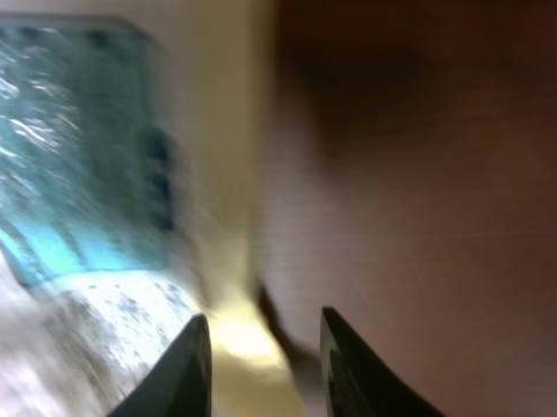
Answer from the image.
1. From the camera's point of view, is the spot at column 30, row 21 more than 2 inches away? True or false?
True
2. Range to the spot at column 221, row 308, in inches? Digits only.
5.3
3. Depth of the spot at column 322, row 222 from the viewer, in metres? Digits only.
0.124
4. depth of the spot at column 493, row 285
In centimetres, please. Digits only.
14.0
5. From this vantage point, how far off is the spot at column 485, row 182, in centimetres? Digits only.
12.3
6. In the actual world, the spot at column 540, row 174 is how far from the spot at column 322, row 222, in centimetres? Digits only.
7.0
